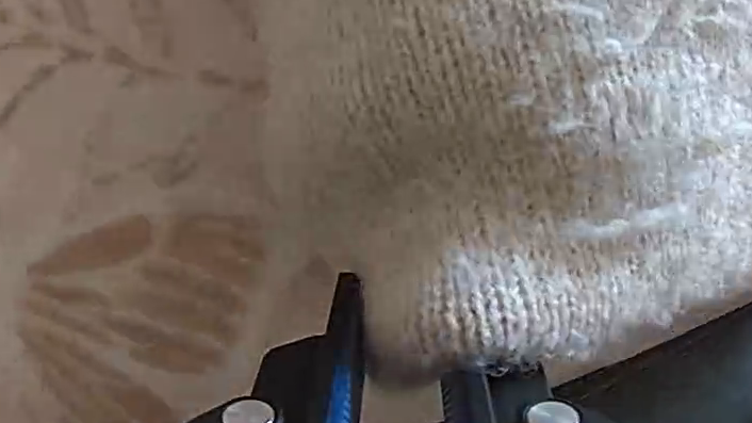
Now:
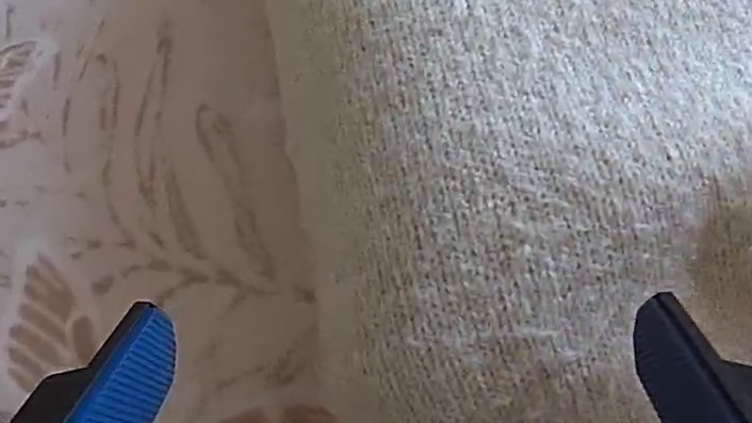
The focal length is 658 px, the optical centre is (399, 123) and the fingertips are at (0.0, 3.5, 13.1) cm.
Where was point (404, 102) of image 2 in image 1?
out of view
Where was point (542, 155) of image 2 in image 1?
out of view
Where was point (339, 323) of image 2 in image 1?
[302, 34]
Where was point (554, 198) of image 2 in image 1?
out of view
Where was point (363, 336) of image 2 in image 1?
[336, 36]
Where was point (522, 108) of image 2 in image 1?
out of view
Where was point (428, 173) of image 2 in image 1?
out of view
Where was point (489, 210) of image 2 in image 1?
out of view
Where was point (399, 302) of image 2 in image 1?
out of view
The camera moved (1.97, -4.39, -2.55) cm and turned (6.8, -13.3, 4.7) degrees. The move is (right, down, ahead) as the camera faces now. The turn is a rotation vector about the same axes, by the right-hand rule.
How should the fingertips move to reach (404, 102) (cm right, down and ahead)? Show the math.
Same point in image 1: out of view, so can't triangulate
Depth by eye ~ 15.7 cm
Right of the camera = (x - centre x) * depth / focal length = (404 - 399) * 15.7 / 658 = 0.1 cm
Down from the camera = (y - centre y) * depth / focal length = (102 - 123) * 15.7 / 658 = -0.5 cm
From the fingertips = (right, down, depth) - fingertips = (0.1, -0.5, 15.7) - (0.0, 3.5, 13.1) = (0.1, -4.0, 2.6) cm
Would closing now pinch that exact spot? no
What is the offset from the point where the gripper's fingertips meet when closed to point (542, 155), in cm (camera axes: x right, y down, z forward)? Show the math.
Same point in image 1: out of view, so can't triangulate
Depth by eye ~ 14.5 cm
Right of the camera = (x - centre x) * depth / focal length = (542 - 399) * 14.5 / 658 = 3.2 cm
Down from the camera = (y - centre y) * depth / focal length = (155 - 123) * 14.5 / 658 = 0.7 cm
From the fingertips = (right, down, depth) - fingertips = (3.2, 0.7, 14.5) - (0.0, 3.5, 13.1) = (3.2, -2.8, 1.4) cm
Would closing now pinch that exact spot? no
